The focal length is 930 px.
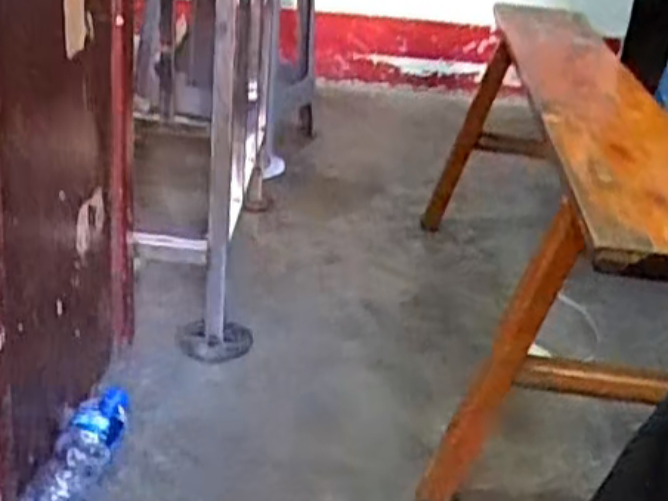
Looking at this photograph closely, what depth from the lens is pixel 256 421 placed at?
3.771 feet

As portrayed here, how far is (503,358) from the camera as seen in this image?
933 millimetres

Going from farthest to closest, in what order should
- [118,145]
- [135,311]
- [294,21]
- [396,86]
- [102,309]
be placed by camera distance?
1. [396,86]
2. [294,21]
3. [118,145]
4. [135,311]
5. [102,309]

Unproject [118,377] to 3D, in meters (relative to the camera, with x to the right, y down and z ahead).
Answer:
(-0.277, 0.164, 1.189)

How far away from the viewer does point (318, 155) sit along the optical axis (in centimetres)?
212.2

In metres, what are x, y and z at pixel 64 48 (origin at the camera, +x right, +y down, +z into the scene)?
(-0.271, -0.203, 0.929)

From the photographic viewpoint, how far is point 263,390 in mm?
1203

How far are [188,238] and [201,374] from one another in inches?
7.22

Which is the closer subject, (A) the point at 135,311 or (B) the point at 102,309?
(B) the point at 102,309

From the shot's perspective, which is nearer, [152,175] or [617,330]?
[617,330]

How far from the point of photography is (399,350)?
1.358 m

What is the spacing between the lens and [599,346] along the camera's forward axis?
4.681ft

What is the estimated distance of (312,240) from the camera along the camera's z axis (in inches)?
70.16

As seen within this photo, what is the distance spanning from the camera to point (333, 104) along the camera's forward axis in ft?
7.443

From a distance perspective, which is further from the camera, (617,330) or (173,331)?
(617,330)

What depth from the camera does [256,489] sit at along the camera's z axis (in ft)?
3.430

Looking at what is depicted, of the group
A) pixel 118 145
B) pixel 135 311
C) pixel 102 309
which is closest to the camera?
pixel 102 309

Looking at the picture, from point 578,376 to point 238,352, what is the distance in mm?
534

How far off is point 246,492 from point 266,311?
0.333 metres

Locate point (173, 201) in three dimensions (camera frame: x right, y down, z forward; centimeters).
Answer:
(-36.2, -11.0, 208.8)

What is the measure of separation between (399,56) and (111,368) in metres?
1.502

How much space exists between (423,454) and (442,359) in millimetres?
252

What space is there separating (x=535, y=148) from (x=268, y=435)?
0.869m
